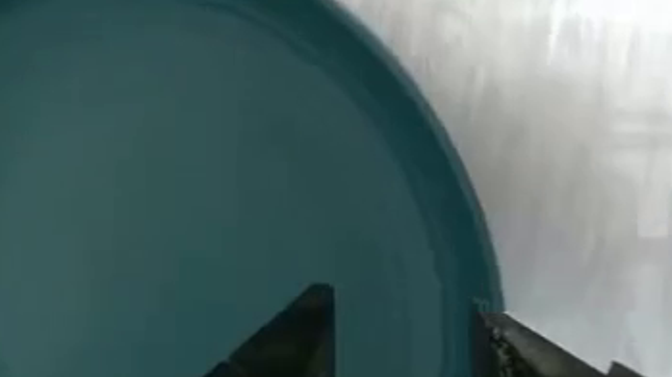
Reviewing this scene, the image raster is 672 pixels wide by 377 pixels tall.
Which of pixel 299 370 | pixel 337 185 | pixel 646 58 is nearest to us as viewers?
pixel 299 370

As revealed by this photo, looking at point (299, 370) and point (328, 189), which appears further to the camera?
point (328, 189)

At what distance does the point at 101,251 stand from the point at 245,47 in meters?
0.072

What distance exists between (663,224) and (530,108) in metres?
0.040

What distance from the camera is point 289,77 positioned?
0.160 metres

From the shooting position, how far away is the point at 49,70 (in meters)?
0.169

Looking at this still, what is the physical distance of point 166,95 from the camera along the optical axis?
16.7cm

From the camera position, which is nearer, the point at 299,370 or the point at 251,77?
the point at 299,370

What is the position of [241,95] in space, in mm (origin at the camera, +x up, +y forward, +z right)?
(24, 164, -25)

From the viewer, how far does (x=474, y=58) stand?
0.152 metres

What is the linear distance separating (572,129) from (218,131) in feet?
0.293

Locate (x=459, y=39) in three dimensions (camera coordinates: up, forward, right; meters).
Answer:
(0.036, 0.153, 0.030)

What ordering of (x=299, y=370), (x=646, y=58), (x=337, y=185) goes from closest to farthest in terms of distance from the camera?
1. (x=299, y=370)
2. (x=646, y=58)
3. (x=337, y=185)

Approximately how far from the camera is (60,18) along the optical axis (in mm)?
164

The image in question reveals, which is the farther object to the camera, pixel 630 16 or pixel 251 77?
pixel 251 77

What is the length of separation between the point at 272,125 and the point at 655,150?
9.2cm

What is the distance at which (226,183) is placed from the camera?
169 millimetres

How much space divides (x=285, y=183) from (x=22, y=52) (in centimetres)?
8.0

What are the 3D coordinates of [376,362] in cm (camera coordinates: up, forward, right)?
(-4.5, 16.0, 1.0)

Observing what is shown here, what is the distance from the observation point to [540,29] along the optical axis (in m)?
0.146

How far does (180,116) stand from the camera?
0.168 m

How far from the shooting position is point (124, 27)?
0.538ft

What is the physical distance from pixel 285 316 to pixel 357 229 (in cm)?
7.2
